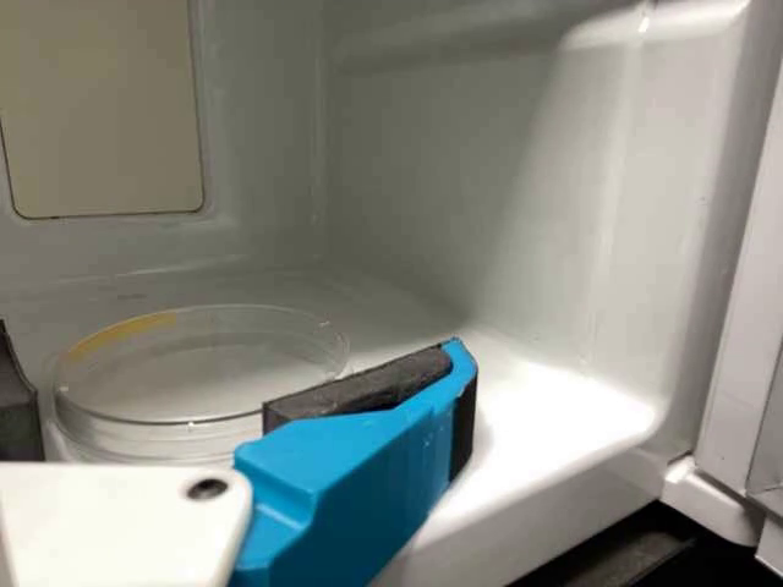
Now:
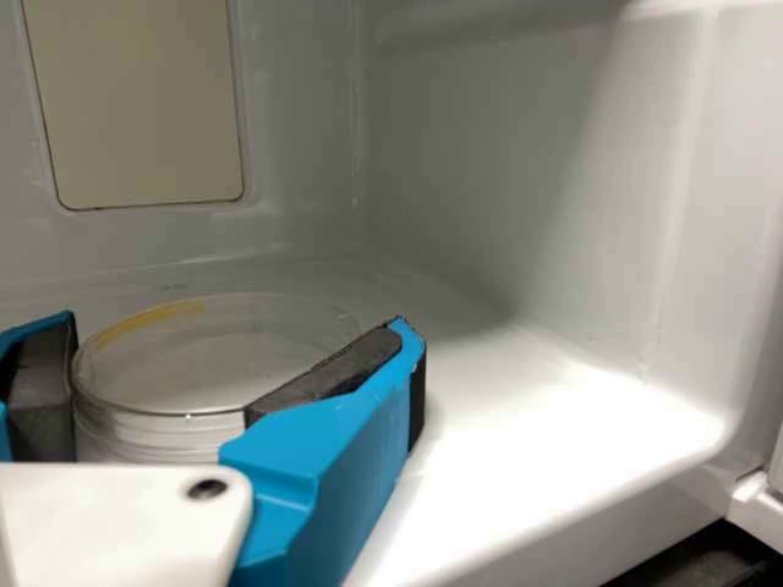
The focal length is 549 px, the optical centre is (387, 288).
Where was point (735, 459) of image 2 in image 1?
[666, 445]
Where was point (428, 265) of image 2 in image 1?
[385, 276]
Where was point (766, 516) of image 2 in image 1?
[695, 496]
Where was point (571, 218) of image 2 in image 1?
[518, 228]
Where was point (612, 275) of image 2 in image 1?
[555, 279]
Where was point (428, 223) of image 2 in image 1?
[385, 235]
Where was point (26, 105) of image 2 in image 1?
out of view
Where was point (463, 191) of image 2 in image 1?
[418, 204]
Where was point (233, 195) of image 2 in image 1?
[192, 206]
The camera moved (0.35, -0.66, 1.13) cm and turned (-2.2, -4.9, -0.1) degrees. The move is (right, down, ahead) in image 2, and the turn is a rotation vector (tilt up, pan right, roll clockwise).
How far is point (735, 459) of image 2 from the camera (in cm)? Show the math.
Same point in image 1: (666, 445)
Lens distortion: small
Without the rotation = (666, 445) rotated by (2.2, 4.9, 0.1) degrees = (724, 430)
Parallax in y = 430 - 459 = -29 px
Pixels from centre = 430 - 288 = 142 px
Depth = (focal length * move down - pixels from centre * move ahead) / parallax = (549 * (-0.66) - 142 * 1.13) / (-29) = (-362.34 - 160.46) / (-29) = -522.8 / (-29) = 18.0 cm
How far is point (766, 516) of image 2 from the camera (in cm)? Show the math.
Same point in image 1: (695, 496)
Lens distortion: small
Without the rotation = (695, 496) rotated by (2.2, 4.9, 0.1) degrees = (755, 483)
Parallax in y = 483 - 516 = -33 px
Pixels from centre = 483 - 288 = 195 px
Depth = (focal length * move down - pixels from centre * move ahead) / parallax = (549 * (-0.66) - 195 * 1.13) / (-33) = (-362.34 - 220.35) / (-33) = -582.69 / (-33) = 17.7 cm
